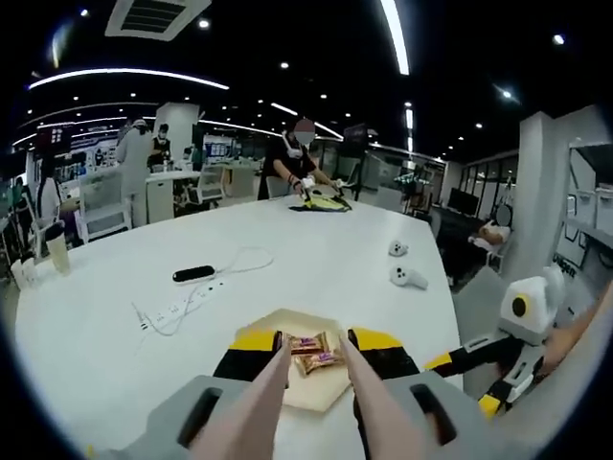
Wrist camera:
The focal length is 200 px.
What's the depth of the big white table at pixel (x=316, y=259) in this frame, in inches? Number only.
26.6
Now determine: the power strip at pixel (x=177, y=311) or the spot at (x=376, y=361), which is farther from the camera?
power strip at pixel (x=177, y=311)
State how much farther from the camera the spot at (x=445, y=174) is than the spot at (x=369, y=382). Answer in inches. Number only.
184.6
